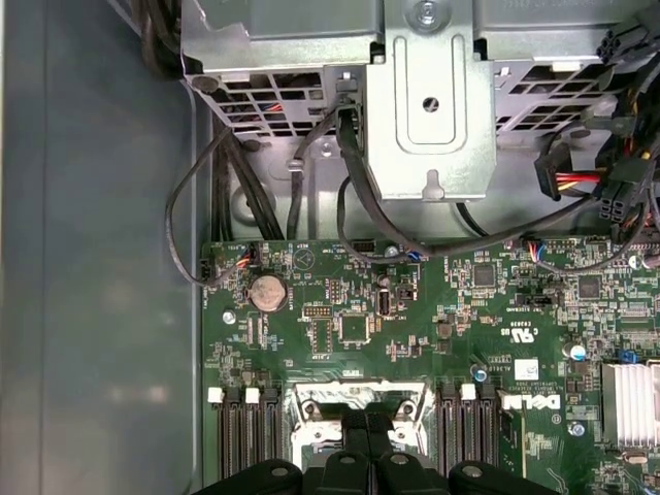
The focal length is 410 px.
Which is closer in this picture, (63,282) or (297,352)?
(63,282)

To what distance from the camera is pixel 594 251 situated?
228mm

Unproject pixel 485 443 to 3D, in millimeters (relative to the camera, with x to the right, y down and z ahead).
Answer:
(86, 106, 224)

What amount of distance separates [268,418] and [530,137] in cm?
22.7

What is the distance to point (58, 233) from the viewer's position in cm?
12.6

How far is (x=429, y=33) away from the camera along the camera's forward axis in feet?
0.506

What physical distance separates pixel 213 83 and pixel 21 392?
0.424ft

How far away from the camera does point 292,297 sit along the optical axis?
0.774 feet

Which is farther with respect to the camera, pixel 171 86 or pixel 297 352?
pixel 297 352

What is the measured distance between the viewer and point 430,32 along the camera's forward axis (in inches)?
6.08

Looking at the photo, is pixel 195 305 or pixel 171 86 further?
pixel 195 305

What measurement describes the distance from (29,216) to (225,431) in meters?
0.164

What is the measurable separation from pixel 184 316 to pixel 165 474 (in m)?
0.077

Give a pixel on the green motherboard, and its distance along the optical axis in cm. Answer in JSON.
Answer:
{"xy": [464, 330], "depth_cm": 23.0}

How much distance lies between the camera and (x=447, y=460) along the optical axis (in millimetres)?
225

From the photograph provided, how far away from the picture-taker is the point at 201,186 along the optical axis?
242mm

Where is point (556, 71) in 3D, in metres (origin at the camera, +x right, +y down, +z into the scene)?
(0.093, -0.075, 0.167)

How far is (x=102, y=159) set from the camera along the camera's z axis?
150 millimetres
